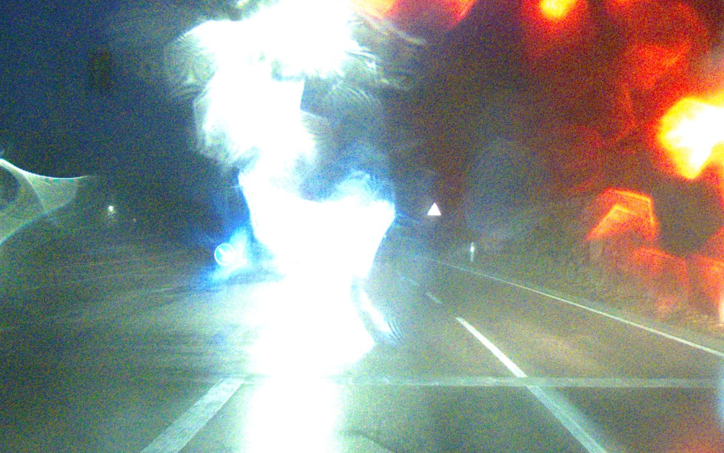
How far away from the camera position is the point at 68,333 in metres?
12.1

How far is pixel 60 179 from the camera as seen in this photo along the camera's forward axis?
44649mm

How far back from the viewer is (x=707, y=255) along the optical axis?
1434 cm

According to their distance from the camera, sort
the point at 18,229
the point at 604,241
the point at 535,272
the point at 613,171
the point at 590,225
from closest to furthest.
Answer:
the point at 604,241 < the point at 590,225 < the point at 535,272 < the point at 613,171 < the point at 18,229

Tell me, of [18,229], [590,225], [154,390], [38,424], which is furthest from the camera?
[18,229]

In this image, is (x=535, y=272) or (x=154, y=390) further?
(x=535, y=272)

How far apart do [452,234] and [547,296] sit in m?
30.9

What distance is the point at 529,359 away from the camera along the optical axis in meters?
9.58

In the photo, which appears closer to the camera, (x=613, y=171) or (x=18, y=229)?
(x=613, y=171)

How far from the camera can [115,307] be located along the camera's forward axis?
644 inches

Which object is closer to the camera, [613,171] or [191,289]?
[191,289]

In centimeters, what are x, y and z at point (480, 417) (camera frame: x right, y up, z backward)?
(102, -157, -680)

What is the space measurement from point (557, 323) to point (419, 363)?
17.7 ft

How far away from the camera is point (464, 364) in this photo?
950 cm

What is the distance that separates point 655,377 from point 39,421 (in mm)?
6156

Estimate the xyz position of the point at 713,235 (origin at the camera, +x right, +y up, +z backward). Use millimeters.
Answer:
(6457, -153, -14235)

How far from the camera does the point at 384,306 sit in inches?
662

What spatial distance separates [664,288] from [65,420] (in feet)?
41.7

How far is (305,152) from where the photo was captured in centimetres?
3193

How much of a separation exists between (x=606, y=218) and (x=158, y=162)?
41.9 feet

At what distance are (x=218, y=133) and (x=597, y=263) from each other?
1153 cm

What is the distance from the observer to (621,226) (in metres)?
19.4

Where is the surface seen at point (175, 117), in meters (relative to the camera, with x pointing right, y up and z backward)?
(-5.40, 3.01, -23.50)
